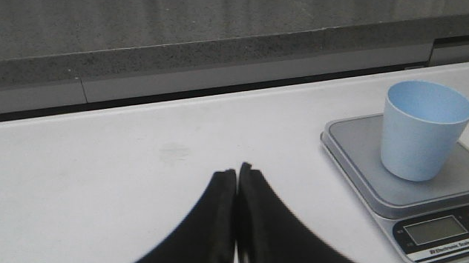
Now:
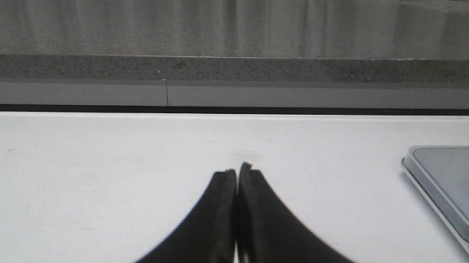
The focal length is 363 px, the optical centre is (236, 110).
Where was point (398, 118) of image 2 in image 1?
[318, 84]
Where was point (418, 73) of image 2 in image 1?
[332, 41]
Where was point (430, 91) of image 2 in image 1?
[344, 55]
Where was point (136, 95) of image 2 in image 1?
[50, 97]
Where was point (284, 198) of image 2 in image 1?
hidden
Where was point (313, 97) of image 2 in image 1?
[237, 74]
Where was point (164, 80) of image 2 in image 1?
[77, 78]
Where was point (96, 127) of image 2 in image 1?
[10, 140]
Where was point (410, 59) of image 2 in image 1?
[323, 29]
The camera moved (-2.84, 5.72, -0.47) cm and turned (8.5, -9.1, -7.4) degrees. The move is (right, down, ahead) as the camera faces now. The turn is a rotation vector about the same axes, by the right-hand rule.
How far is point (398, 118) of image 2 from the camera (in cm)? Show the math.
Match in image 1: (318, 84)
Lens distortion: small
With the camera's turn undone = (318, 84) rotated by (-8.5, 9.1, 7.4) degrees = (381, 153)
Disparity in y = 153 − 118 = 35 px
Pixels from centre = 153 − 110 = 43 px
Depth = (focal length × move down − pixels from centre × move ahead) / disparity = (363 × 5.72 − 43 × (-0.47)) / 35 = (2076.36 − (-20.21)) / 35 = 2096.57 / 35 = 59.9 cm
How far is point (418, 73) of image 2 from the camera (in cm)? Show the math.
Match in image 1: (332, 41)
Lens distortion: small
With the camera's turn undone = (332, 41) rotated by (-8.5, 9.1, 7.4) degrees = (400, 110)
Disparity in y = 110 − 73 = 37 px
Pixels from centre = 110 − 110 = 0 px
Depth = (focal length × move down − pixels from centre × move ahead) / disparity = (363 × 5.72 − 0 × (-0.47)) / 37 = (2076.36 − 0) / 37 = 2076.36 / 37 = 56.1 cm
